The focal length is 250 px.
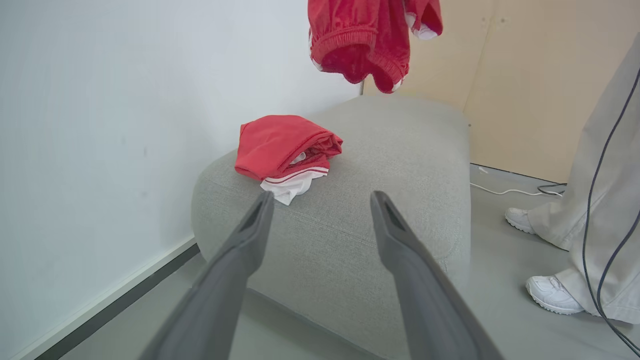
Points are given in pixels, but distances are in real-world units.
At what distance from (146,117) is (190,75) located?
0.14 m

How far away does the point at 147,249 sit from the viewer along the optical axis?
0.57 metres

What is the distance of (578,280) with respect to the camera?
0.57 m

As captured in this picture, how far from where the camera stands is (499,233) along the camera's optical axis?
2.975 feet

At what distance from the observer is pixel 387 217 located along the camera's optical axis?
0.10m

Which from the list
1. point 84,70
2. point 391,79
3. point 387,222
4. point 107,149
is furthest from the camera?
point 107,149

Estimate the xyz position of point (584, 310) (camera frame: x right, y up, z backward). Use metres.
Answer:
(0.728, -0.334, -0.616)

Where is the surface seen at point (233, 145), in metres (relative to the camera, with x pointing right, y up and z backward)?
(-0.263, 0.136, -0.724)

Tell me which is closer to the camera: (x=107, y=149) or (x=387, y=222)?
(x=387, y=222)

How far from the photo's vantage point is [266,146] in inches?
16.39

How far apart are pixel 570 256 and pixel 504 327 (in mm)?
256

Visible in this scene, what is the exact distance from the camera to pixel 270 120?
0.46m

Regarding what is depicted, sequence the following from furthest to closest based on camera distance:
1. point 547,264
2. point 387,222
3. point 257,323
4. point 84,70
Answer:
point 547,264, point 257,323, point 84,70, point 387,222

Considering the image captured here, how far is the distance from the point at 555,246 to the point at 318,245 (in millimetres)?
981

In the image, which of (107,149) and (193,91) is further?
(193,91)

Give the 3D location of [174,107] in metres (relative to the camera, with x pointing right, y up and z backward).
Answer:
(-0.333, 0.189, -0.538)

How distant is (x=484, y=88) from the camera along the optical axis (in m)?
1.31

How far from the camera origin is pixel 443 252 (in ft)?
1.19

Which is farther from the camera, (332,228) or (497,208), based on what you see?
(497,208)

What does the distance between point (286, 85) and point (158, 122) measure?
48.1 cm

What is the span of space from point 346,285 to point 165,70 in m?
0.56

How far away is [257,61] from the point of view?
71.7 cm

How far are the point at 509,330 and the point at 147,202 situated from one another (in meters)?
0.93
